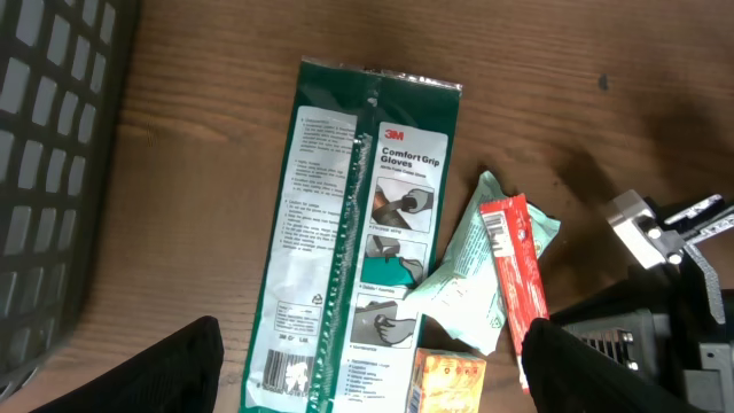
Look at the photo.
[request] Tell me the distance from the camera to the red packet located at column 516, row 270. Use centimeters. No need to be exact.
[reply] ~28 centimeters
[request] Tell me the distance from the camera to the mint-green pouch located at column 470, row 293. Use centimeters. No need to be exact.
[reply] ~28 centimeters
[request] Tell me the distance from the camera to point column 680, row 376. Use centimeters. No need to be exact.
[reply] ~20 centimeters
[request] Tell me the distance from the camera to the barcode located at column 287, row 369. Use centimeters. No need to be exact.
[reply] ~28 centimeters
[request] Tell me the distance from the camera to point column 126, row 275. Use centimeters. No need to be exact.
[reply] ~29 centimeters
[request] Tell me the distance from the camera to point column 159, row 232. Use centimeters. No need to be exact.
[reply] ~29 centimeters
[request] Is point column 10, row 61 in front of point column 578, row 356, as seen from the camera?
[reply] no
[request] whether point column 479, row 63 is farther from the viewer than point column 304, row 369
[reply] yes
